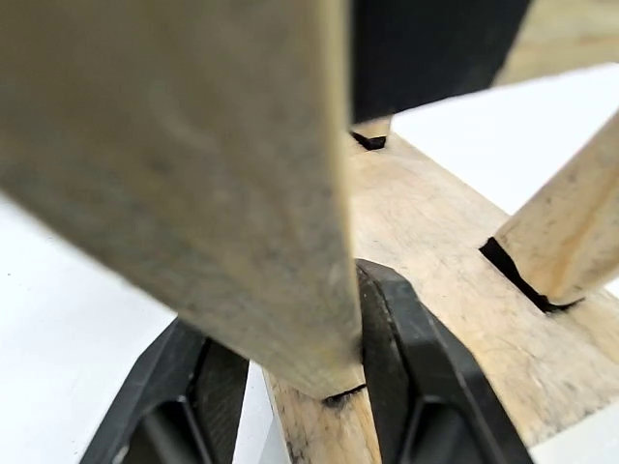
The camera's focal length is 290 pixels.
<question>Please verify whether the lens is less than 7 inches from the point at (405, 289). Reply YES or NO.</question>
<answer>YES</answer>
